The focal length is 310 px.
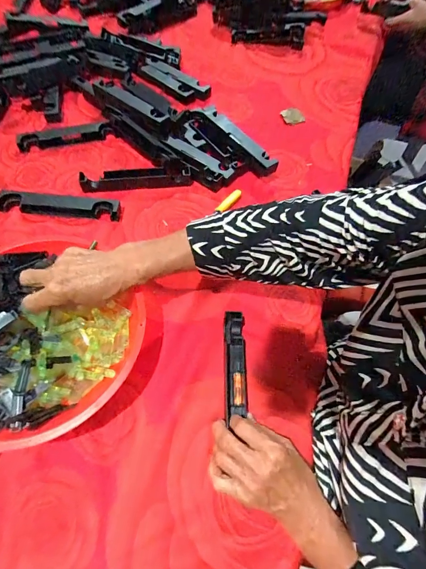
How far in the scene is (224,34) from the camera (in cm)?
85.6

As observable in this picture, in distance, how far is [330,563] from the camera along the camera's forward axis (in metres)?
0.304

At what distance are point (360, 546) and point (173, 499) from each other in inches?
7.46

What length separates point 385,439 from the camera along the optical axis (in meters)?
0.237

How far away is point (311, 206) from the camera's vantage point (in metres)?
0.347

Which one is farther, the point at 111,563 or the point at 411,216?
the point at 111,563

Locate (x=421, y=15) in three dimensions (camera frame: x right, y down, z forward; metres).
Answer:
(0.595, -0.766, 0.884)

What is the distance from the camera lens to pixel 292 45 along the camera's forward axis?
0.862m

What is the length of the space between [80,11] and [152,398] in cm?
117.2

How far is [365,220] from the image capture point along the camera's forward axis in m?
0.295

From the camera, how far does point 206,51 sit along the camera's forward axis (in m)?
0.778

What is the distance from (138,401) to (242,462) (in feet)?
0.472

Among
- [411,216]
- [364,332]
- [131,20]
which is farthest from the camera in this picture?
[131,20]

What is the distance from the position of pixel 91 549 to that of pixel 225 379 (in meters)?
0.221

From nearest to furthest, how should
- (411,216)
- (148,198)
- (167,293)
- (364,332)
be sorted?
(411,216), (364,332), (167,293), (148,198)

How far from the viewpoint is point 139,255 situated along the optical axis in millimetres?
360

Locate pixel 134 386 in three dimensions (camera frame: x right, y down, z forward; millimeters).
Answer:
(-99, 129, 395)

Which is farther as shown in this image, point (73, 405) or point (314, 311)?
point (314, 311)

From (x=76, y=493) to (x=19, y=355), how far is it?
16.6 cm

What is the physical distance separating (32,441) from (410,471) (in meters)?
0.321

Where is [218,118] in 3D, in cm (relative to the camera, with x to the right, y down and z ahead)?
(1.1, -34.2, 64.0)

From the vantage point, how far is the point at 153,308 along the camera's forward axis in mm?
449
